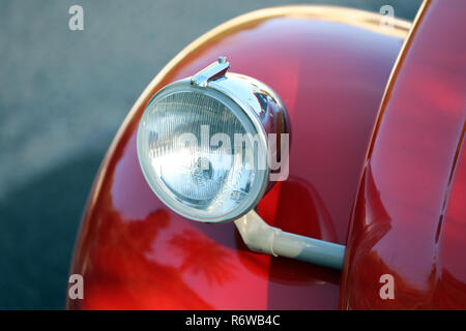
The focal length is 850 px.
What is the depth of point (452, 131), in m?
0.983
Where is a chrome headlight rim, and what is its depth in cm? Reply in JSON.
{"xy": [240, 115], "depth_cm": 99.2}
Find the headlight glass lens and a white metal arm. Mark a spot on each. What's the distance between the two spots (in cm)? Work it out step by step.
Headlight glass lens: pixel (202, 154), depth ~ 103.8 cm
White metal arm: pixel (287, 243), depth ~ 108.0 cm
Offset across the image ~ 15.5 cm
Depth offset = 108.0 - 103.8 = 4.2 cm
Total distance = sqrt(offset across the image**2 + depth offset**2) = sqrt(15.5**2 + 4.2**2) = 16.1 cm
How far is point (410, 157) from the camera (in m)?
0.983
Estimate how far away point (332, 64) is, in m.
1.247
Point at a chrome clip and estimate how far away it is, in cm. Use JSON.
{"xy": [210, 72], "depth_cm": 100.4}
